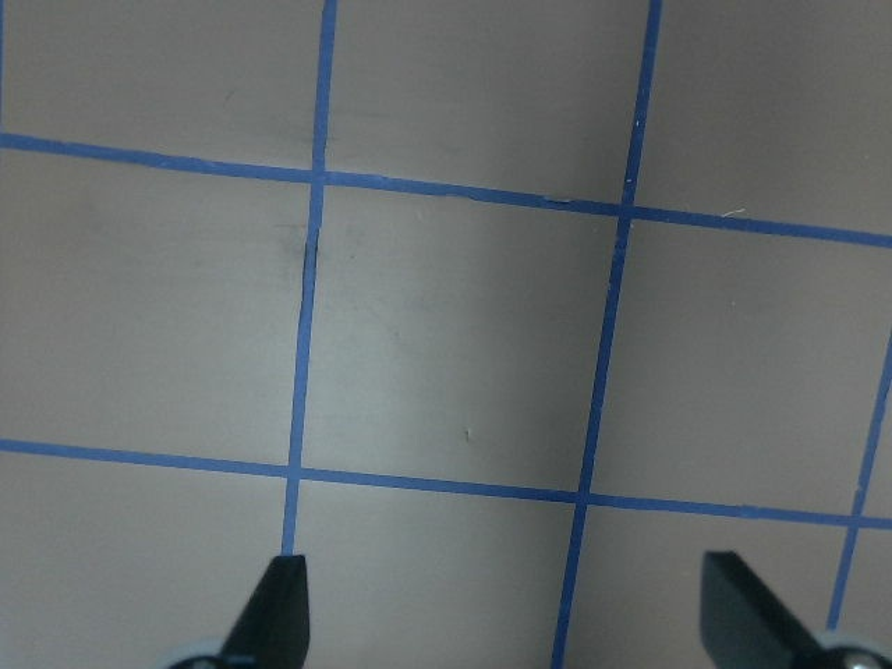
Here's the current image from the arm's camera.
- Distance from the jaw tips to the blue tape grid near x=317, y=177 along the approach axis (m)?
= 0.349
- Could you tell me the side and height adjustment to line the gripper up with the blue tape grid near x=317, y=177 (m)?
= left by 0.114 / up by 0.143
